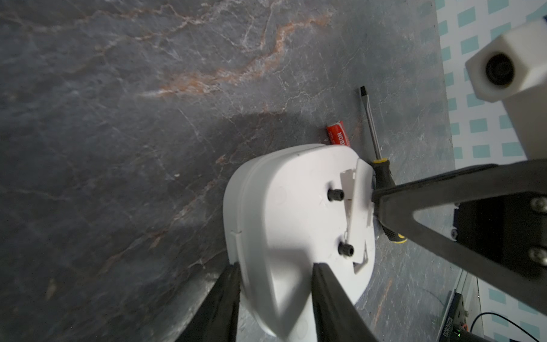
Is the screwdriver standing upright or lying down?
Lying down

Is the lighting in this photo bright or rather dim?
Rather dim

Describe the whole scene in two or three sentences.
A rounded white plastic object with two dark screw-like pieces on it sits on a dark, marble-patterned surface, with black gripper fingers at the bottom edge of the view. Behind it are a small red cylinder and a screwdriver with a yellow and black handle. Part of a grey and white mechanical arm comes in from the right, and a white surface with pale teal squares is visible at the upper right.

Is it the spot at pixel (198, 212) or the spot at pixel (366, 179) that's farther from the camera?
The spot at pixel (366, 179).

How much more depth does the screwdriver at pixel (376, 150) have than the spot at pixel (99, 171), in millimetres?
About 137 mm.

